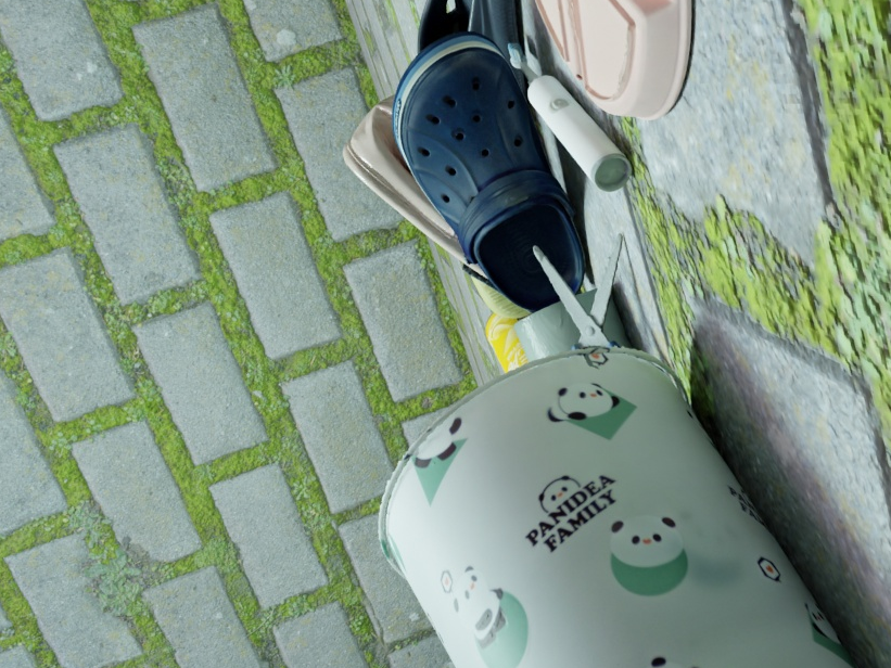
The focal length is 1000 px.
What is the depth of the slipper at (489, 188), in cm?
78.2
